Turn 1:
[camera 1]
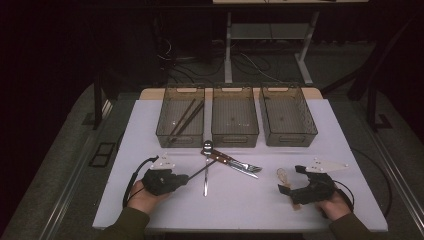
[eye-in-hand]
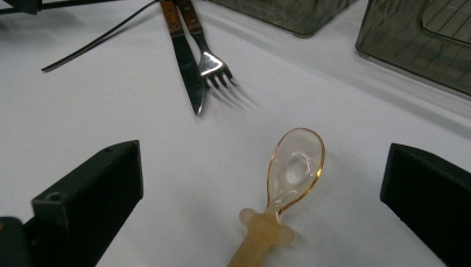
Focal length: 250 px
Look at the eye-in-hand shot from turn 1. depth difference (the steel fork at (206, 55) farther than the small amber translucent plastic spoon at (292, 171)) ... 3 inches
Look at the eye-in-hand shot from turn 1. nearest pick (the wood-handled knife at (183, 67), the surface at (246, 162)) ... the surface at (246, 162)
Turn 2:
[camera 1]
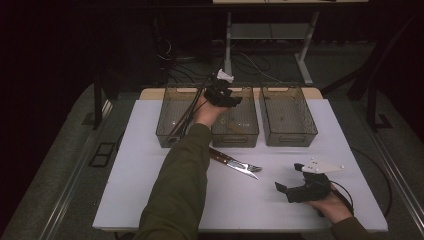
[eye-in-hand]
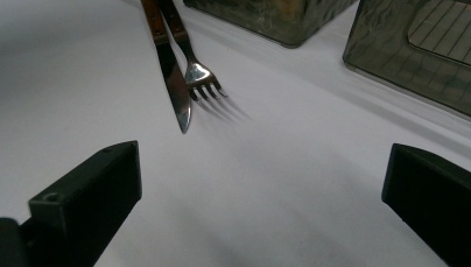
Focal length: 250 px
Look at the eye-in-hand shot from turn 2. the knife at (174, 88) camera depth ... 7 inches
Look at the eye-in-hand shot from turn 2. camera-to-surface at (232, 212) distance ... 5 inches
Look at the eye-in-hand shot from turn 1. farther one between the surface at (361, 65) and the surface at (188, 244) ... the surface at (361, 65)
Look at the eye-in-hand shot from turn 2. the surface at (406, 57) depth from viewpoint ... 6 inches
